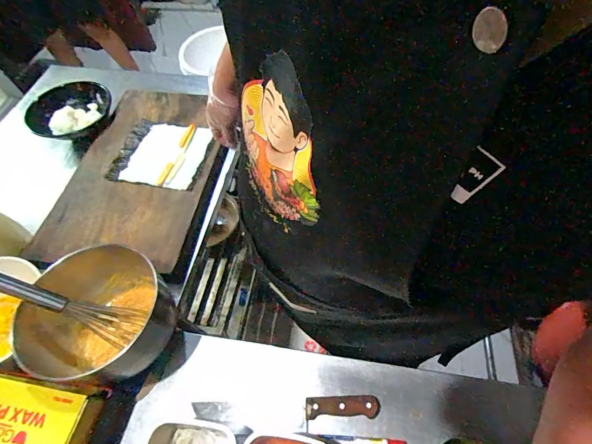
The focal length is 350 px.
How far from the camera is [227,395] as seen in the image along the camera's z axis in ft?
1.939

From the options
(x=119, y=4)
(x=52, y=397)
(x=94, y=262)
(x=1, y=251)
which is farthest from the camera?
(x=119, y=4)

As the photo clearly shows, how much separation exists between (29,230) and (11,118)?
31.2 cm

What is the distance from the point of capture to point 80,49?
2249 mm

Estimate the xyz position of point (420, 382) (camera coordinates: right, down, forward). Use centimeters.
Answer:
(21.1, 26.9, 57.2)

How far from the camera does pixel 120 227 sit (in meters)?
0.729

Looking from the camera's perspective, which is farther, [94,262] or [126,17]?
[126,17]

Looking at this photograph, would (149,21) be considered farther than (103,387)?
Yes

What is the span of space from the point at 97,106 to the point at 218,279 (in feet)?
2.233

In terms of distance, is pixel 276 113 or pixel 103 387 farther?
pixel 103 387

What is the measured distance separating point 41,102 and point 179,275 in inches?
23.69

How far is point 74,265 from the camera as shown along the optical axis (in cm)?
64.9

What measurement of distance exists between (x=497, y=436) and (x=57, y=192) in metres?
1.315

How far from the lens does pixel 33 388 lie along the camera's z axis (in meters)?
0.530

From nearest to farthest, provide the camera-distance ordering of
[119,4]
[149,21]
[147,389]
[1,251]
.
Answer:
[147,389] → [1,251] → [119,4] → [149,21]

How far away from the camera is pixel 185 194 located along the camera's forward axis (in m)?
0.776

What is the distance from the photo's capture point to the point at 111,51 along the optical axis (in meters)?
1.994

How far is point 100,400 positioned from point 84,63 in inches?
90.89

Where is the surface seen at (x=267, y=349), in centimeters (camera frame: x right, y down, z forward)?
(-4.9, 22.9, 63.3)

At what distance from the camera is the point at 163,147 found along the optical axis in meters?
0.821

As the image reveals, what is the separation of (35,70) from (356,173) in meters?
2.333

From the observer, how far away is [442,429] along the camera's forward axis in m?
0.531

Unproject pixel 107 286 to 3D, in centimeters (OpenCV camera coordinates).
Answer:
(-35.0, 12.1, 68.3)
